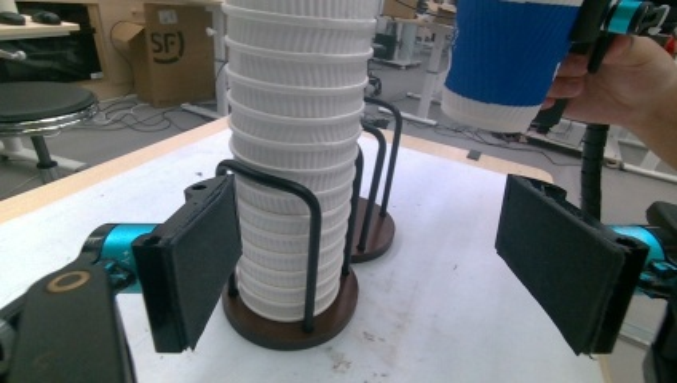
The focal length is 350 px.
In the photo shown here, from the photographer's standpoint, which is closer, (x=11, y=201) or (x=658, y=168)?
(x=11, y=201)

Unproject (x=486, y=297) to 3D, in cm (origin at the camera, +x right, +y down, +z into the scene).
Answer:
(13.0, 9.3, 30.4)

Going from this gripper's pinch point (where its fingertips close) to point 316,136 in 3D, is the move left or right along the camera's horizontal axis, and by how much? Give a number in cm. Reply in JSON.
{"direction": "left", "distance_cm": 2.1}

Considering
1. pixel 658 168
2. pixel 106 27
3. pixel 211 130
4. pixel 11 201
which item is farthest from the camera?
pixel 658 168

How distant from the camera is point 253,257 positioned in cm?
22.2

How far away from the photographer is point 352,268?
29.9cm

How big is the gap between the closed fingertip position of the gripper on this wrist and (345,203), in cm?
10.5

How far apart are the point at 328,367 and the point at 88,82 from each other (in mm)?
2845

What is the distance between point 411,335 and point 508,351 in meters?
0.07

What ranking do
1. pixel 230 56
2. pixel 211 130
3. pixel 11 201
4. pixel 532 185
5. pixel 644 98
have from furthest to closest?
pixel 211 130
pixel 11 201
pixel 644 98
pixel 230 56
pixel 532 185

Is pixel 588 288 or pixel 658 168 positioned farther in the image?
pixel 658 168

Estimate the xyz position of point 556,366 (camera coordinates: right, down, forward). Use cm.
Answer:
(15.9, 12.8, 25.1)

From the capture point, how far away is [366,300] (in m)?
0.29

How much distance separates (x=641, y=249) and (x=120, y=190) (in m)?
0.44

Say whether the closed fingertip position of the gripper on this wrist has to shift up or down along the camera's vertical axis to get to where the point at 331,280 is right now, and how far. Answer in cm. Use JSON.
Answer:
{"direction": "down", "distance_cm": 5.5}

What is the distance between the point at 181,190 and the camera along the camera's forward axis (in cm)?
39.6

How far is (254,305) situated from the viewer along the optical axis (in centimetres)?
24.4

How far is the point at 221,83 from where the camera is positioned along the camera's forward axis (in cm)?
218.2

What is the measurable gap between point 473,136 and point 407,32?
1.87 meters

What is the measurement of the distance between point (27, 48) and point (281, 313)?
8.874ft

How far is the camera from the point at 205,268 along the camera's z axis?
8.0cm

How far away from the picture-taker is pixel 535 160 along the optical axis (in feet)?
7.74

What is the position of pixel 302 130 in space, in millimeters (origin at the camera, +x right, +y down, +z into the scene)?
(-18, -31, 174)

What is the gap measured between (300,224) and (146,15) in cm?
252.4

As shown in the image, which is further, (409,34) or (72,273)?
(409,34)

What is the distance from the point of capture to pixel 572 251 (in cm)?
7.5

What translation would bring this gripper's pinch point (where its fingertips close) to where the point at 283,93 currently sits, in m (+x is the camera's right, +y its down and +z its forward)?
(-0.036, -0.054, 0.050)
